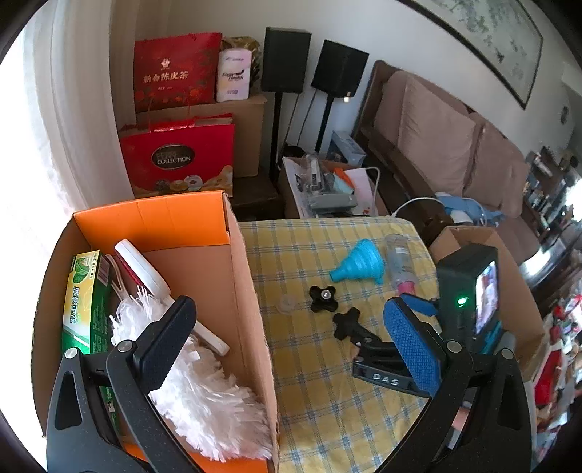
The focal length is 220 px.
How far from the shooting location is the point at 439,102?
2.428ft

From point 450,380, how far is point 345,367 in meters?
0.221

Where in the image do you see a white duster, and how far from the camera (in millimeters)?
(204, 386), 149 millimeters

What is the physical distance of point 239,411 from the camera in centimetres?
14.6

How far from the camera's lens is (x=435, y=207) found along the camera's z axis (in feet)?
1.824

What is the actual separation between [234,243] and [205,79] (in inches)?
18.89

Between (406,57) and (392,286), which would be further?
(406,57)

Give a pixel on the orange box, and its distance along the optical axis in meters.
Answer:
(251, 309), 0.191 meters

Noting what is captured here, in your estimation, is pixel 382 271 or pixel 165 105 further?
pixel 165 105

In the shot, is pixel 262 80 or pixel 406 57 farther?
pixel 406 57

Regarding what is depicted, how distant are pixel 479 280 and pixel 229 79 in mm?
683

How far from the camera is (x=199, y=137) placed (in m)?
0.487

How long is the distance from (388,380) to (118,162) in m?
0.563

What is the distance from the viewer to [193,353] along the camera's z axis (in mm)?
164

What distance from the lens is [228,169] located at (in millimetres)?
588

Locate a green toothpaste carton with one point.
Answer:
(82, 302)

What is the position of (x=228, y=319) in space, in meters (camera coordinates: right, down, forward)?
(-0.073, 0.103, 0.251)

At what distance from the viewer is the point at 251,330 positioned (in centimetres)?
19.7

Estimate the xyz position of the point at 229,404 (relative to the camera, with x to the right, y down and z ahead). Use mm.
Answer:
(-50, 144, 145)

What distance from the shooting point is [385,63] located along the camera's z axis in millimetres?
768
